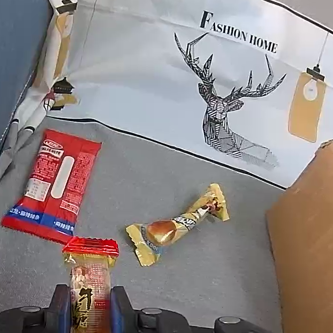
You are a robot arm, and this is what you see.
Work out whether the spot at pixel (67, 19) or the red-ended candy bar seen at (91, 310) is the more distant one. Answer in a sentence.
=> The farther one is the spot at pixel (67, 19).
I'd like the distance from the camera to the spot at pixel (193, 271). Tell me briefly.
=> Estimated at 33.6 cm.
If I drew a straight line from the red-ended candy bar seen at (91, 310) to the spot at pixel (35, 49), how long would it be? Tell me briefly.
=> Somewhere around 33.1 cm.
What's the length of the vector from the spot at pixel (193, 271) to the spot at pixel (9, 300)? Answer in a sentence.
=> I'd say 17.4 cm.
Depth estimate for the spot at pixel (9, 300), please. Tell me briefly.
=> Somewhere near 24.3 cm.
